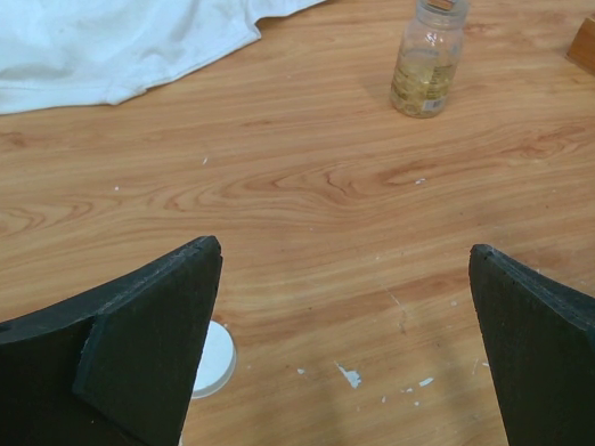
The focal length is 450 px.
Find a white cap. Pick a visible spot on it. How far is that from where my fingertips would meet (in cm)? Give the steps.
Where the fingertips would meet: pixel (338, 251), depth ≈ 14.9 cm
White cap: pixel (216, 367), depth ≈ 23.3 cm
Ahead = object depth - fingertip depth = 23.3 - 14.9 = 8.4 cm
Right of the fingertips ≈ -6.5 cm
Down from the fingertips ≈ 7.2 cm
Straight-line distance = √(ahead² + right² + down²) = √(8.4² + (-6.5)² + 7.2²) = 12.8 cm
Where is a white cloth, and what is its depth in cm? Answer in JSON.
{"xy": [95, 9], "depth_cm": 39.3}
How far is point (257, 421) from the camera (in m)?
0.228
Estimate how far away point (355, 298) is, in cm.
27.8
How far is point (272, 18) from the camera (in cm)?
47.9
